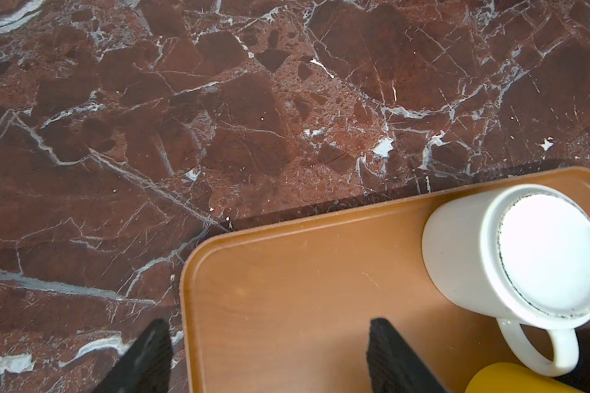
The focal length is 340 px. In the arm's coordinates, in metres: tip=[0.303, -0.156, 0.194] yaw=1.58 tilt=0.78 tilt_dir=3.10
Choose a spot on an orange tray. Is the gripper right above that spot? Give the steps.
Orange tray: at (260, 305)
Going straight down, the gripper lands at: (255, 292)
Gap right in the image: about 0.004 m
Gap up in the image: about -0.009 m
Image right, in the arm's axes = (cos(yaw), sin(yaw)) = (cos(1.58), sin(1.58)) = (-0.009, 1.000)
Image up, in the arm's axes = (-sin(yaw), cos(yaw)) = (-1.000, -0.009)
Move = gap right * image right + gap up * image up = 0.004 * (-0.009, 1.000) + (-0.009) * (-1.000, -0.009) = (0.009, 0.004) m
Goal = tip + move = (0.303, -0.156) + (0.009, 0.004) = (0.312, -0.152) m
Length of the move = sqrt(0.009^2 + 0.004^2) = 0.010 m
Lined up (within 0.02 m)? 0.010 < 0.02, so yes
